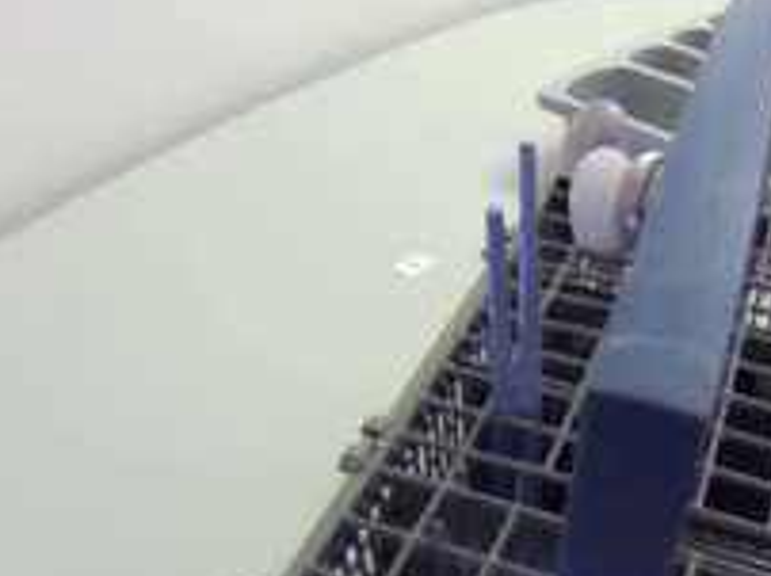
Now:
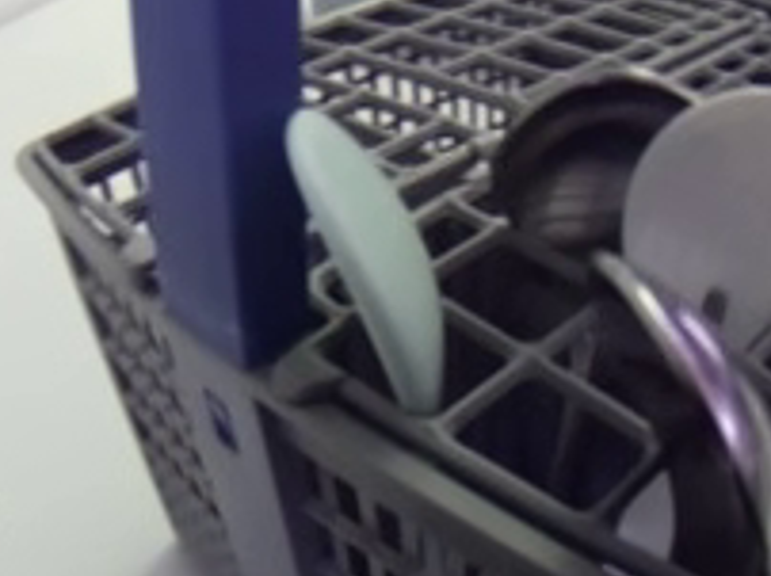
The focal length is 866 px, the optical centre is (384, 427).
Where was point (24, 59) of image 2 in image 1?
[298, 147]
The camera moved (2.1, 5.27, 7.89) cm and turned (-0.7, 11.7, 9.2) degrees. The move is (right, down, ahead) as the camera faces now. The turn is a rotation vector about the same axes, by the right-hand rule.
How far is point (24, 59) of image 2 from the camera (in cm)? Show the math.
Match in image 1: (298, 147)
Lens distortion: too large to triangulate
Depth by eye ≈ 50.3 cm
